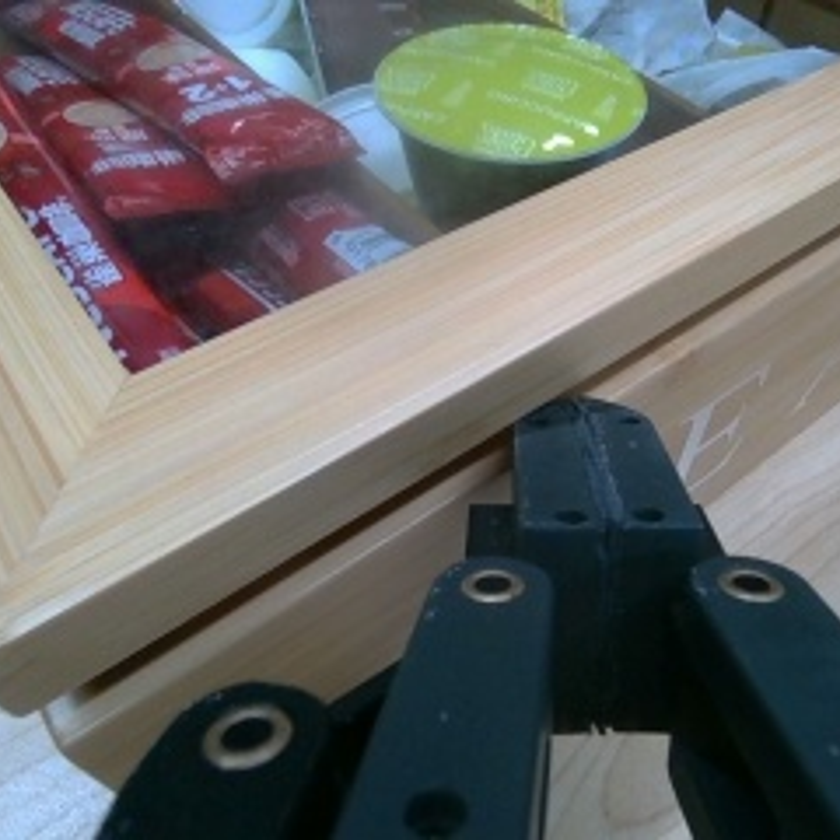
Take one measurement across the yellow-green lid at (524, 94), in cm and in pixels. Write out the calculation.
Real size ≈ 5.1 cm
Edge pixels: (379, 94), (642, 94)
Apparent size = 642 − 379 = 263 px
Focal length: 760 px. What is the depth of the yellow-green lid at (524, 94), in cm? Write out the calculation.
Depth = focal length × real size / apparent size = 760 × 5.1 / 263 = 14.7 cm
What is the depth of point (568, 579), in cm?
7.5
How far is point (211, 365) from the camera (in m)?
0.079
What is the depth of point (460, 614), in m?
0.065
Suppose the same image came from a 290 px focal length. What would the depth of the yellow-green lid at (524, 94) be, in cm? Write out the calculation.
Depth = focal length × real size / apparent size = 290 × 5.1 / 263 = 5.6 cm
